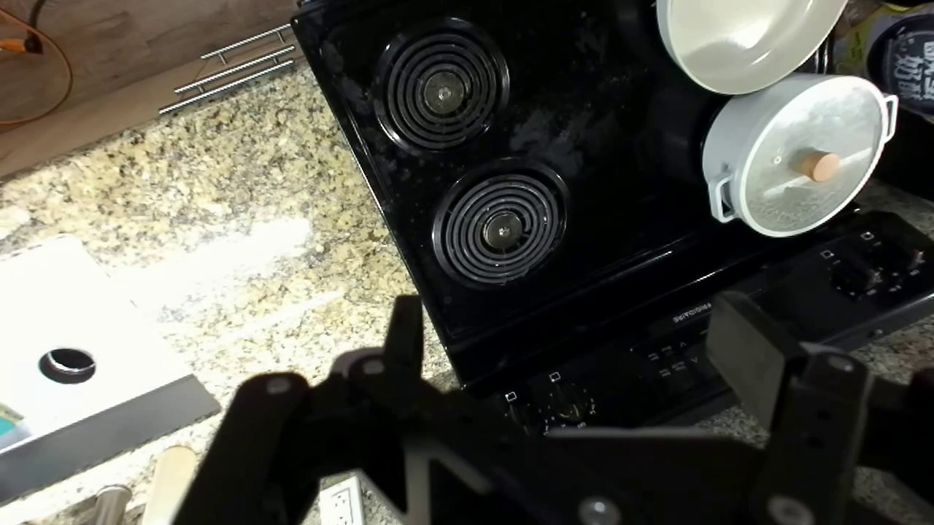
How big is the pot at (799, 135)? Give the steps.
Actual span: about 25.9 cm
Edge pixels: (704, 150), (878, 160)
Apparent span = sqrt((878 - 704)^2 + (160 - 150)^2) = 174 px
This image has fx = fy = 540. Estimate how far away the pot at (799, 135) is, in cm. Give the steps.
Distance from the camera = focal length * actual span / apparent span = 540 * 25.9 / 174 = 80.4 cm
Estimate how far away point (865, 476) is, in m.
0.706
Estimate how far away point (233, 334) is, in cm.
86.2
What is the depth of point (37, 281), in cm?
74.4
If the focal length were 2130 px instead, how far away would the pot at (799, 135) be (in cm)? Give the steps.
Distance from the camera = focal length * actual span / apparent span = 2130 * 25.9 / 174 = 317.1 cm
